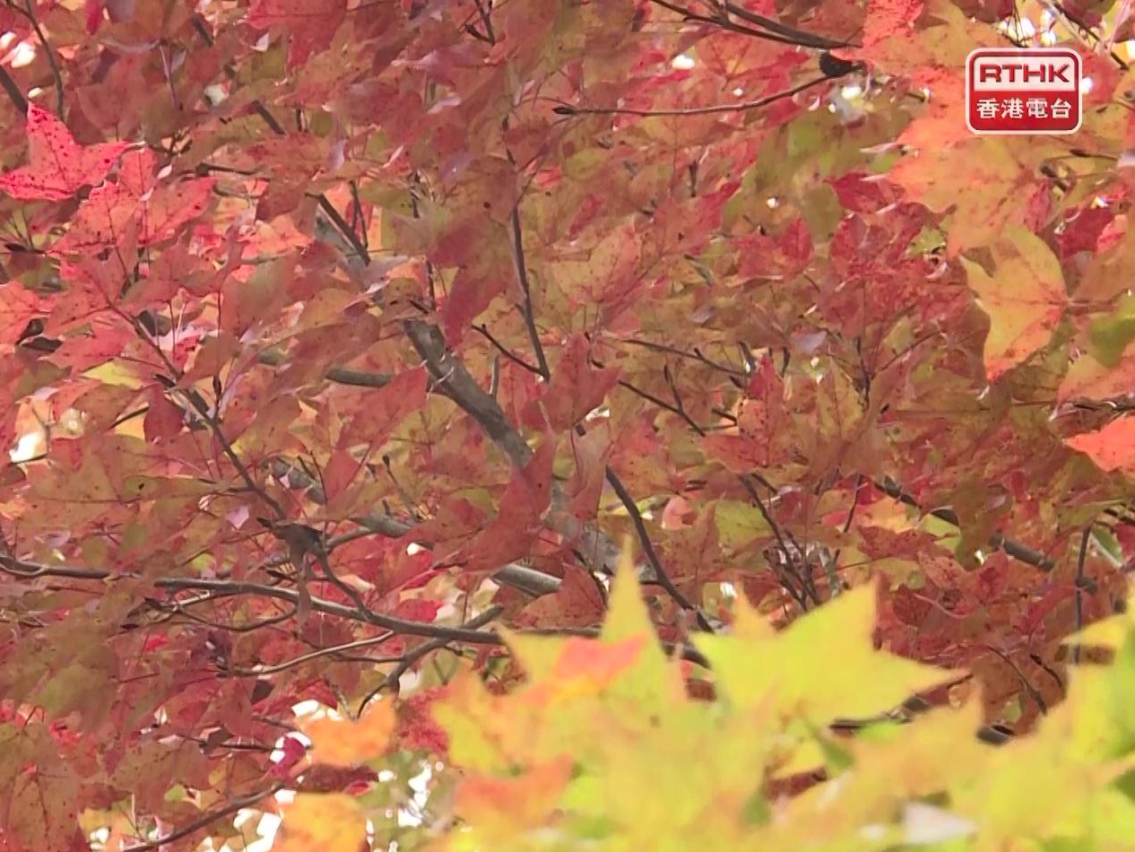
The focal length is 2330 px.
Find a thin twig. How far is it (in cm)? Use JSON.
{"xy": [695, 109], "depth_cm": 161.0}
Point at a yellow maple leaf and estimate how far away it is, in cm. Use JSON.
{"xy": [816, 664], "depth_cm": 84.3}
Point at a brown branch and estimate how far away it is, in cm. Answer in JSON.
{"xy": [258, 588], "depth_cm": 151.8}
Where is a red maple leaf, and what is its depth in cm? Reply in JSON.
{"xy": [58, 160], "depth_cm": 131.9}
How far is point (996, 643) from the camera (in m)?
1.490
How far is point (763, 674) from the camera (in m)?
0.846
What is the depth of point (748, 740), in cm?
80.6
